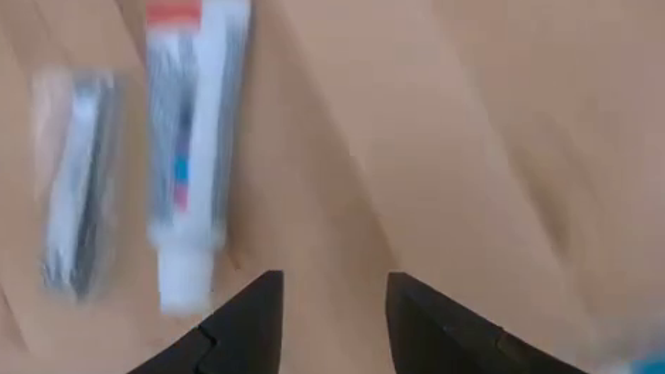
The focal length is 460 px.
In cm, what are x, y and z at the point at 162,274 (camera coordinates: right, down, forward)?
(-5.3, 2.7, 13.7)

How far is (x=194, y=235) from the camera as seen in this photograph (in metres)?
0.135

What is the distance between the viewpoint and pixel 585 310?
0.136 m

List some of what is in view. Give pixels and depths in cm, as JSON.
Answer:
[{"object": "white tube", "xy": [188, 136], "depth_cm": 13.9}]

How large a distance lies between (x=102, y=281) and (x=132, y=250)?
0.017m

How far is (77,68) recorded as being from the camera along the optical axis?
0.163 meters

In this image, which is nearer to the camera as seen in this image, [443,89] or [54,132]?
[443,89]

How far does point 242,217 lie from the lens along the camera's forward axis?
153 millimetres

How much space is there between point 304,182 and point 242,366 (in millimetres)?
92

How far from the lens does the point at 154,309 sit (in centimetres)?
15.9

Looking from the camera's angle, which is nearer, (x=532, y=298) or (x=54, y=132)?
(x=532, y=298)

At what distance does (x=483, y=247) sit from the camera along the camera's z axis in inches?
5.54

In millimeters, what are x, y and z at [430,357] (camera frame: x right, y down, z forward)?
(17, 29, 79)

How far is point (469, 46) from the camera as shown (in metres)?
0.141

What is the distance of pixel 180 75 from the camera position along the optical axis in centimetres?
14.5

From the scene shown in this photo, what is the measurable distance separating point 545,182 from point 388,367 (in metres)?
0.074

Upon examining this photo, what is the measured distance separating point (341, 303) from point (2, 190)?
138 mm

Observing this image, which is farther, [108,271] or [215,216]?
[108,271]
